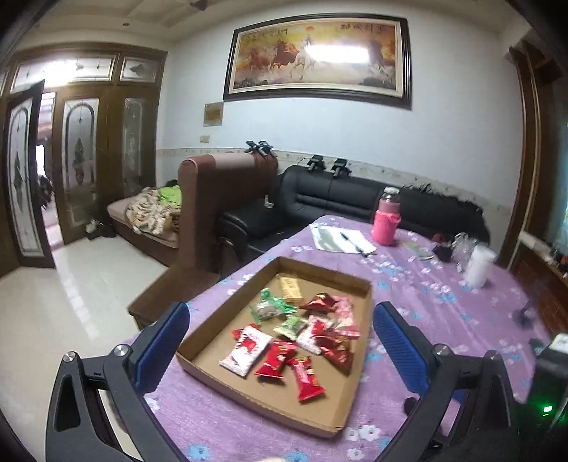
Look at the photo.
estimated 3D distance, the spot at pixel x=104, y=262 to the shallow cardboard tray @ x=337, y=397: 7 feet.
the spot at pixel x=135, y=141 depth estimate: 8 feet.
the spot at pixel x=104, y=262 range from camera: 5 feet.
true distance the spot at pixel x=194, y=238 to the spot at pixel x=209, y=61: 8 feet.
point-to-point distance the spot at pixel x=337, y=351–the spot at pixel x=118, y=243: 8 feet.
